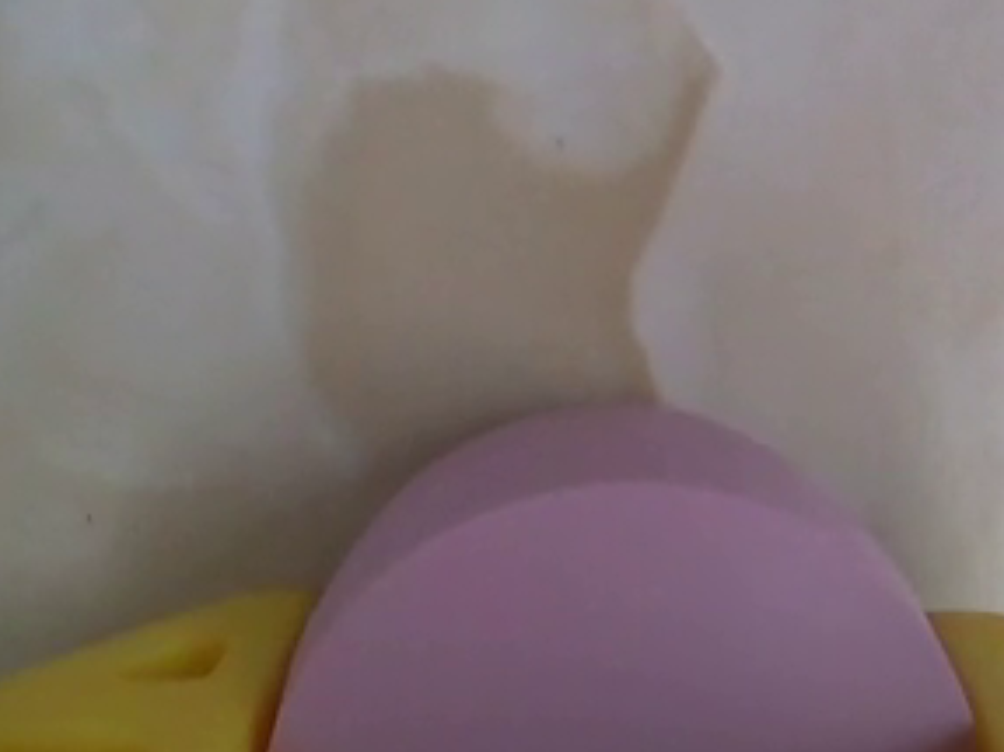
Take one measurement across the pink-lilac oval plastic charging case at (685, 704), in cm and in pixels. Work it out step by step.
Physical size: about 3.5 cm
Opposite edges: (280, 707), (965, 703)
Size in pixels = sqrt((965 - 280)^2 + (707 - 703)^2) = 685 px
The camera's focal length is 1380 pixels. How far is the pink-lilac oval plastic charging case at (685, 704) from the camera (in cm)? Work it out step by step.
Depth = focal length * physical size / size in pixels = 1380 * 3.5 / 685 = 7.1 cm
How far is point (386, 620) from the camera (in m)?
0.070
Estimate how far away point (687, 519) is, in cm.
7.0
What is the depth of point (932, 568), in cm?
9.8
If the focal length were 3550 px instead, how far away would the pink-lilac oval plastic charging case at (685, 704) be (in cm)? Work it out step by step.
Depth = focal length * physical size / size in pixels = 3550 * 3.5 / 685 = 18.1 cm
